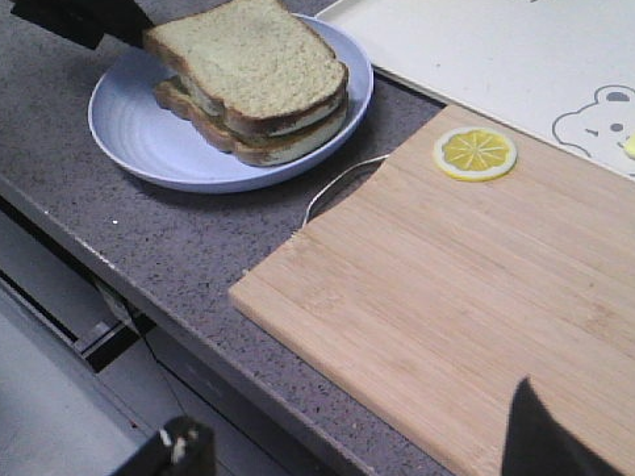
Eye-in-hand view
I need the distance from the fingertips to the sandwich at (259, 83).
around 40.3 cm
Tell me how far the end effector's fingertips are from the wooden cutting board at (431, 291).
around 28.0 cm
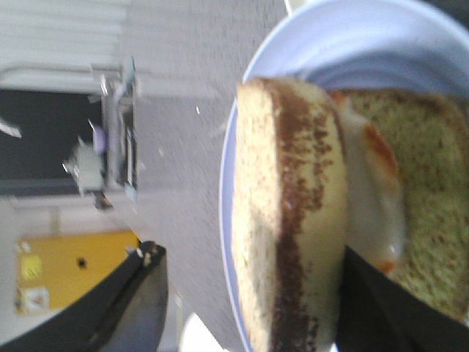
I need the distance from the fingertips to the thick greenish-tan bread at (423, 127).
around 7.7 cm
